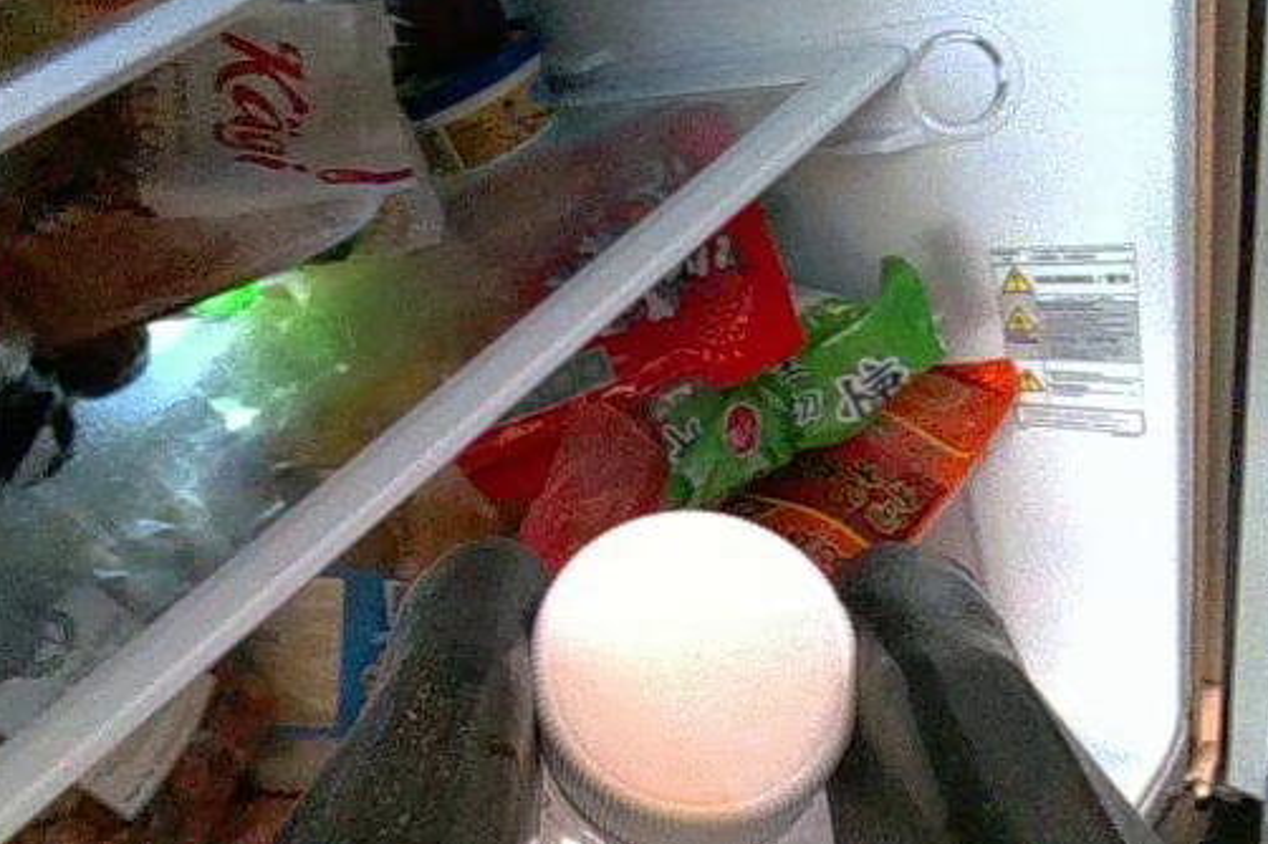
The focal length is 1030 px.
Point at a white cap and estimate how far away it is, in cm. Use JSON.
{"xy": [690, 645], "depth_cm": 8.5}
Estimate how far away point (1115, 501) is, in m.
0.550
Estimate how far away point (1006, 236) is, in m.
0.487
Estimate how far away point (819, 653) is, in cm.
8.5
